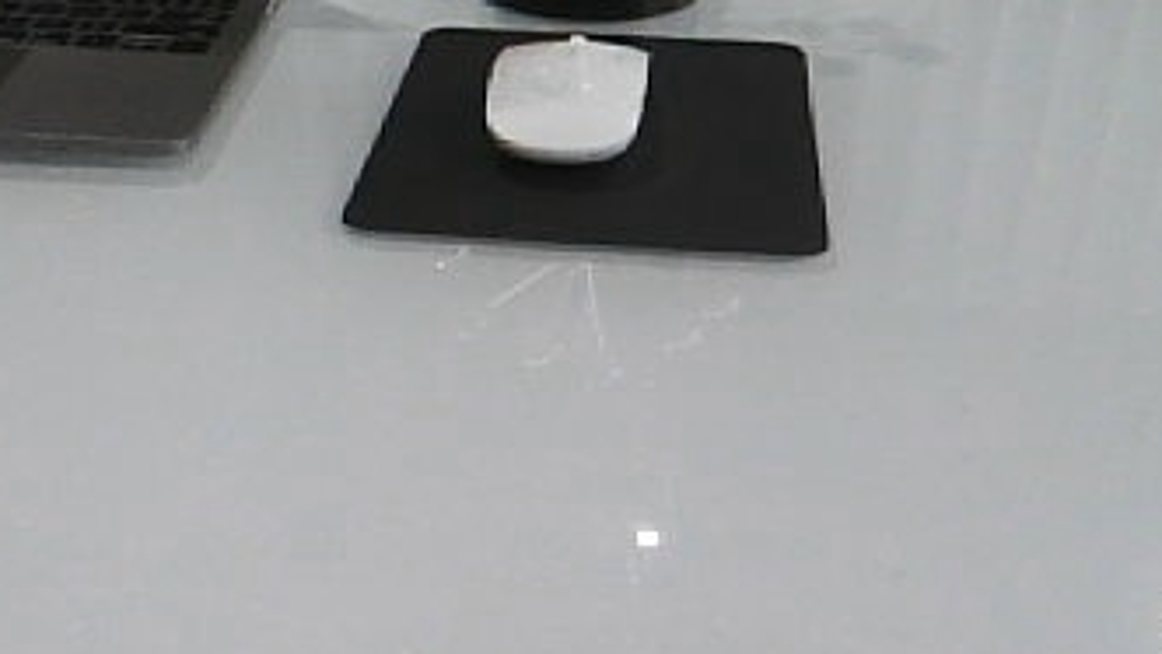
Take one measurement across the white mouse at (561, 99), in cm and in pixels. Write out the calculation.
Real size ≈ 5.6 cm
Endpoints: (488, 99), (642, 99)
Size in pixels = 642 - 488 = 154 px
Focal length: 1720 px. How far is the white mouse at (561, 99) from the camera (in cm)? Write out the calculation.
Distance from the camera = focal length · real size / size in pixels = 1720 · 5.6 / 154 = 62.5 cm
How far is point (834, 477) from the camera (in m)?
0.453
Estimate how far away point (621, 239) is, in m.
0.573
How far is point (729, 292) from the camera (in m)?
0.543
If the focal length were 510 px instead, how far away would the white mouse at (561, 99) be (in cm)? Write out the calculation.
Distance from the camera = focal length · real size / size in pixels = 510 · 5.6 / 154 = 18.5 cm
